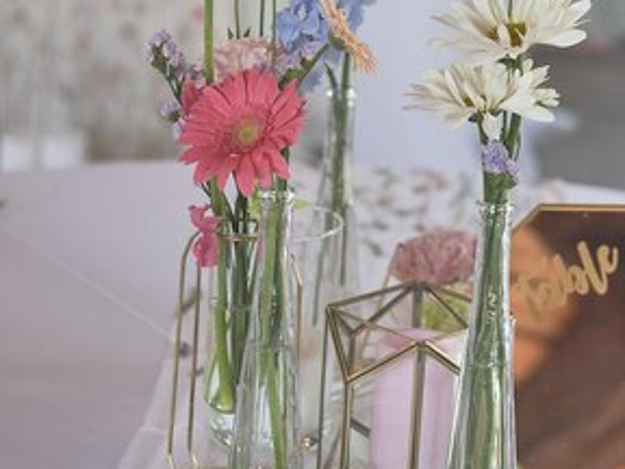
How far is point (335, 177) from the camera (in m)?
1.47
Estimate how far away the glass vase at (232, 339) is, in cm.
127.5
